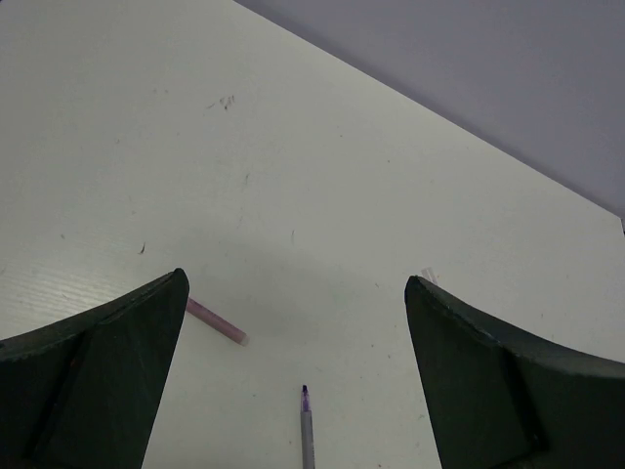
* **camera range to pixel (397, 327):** 48.1 centimeters
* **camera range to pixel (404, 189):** 56.5 centimeters
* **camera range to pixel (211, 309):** 39.0 centimeters
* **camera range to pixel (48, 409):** 7.2 centimeters
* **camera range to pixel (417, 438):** 44.3 centimeters
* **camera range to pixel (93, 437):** 8.7 centimeters
